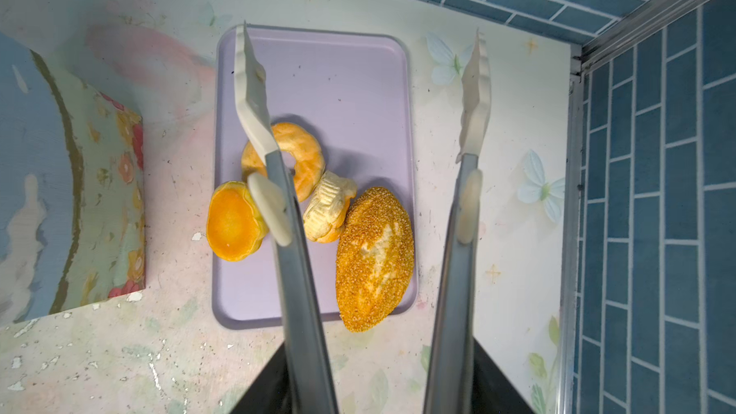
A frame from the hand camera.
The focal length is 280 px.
If the robot kept only the left half of the image, would the bun still be visible? yes
To put the bun on the opposite side of the seeded loaf in the camera's view, should it be moved right or left? right
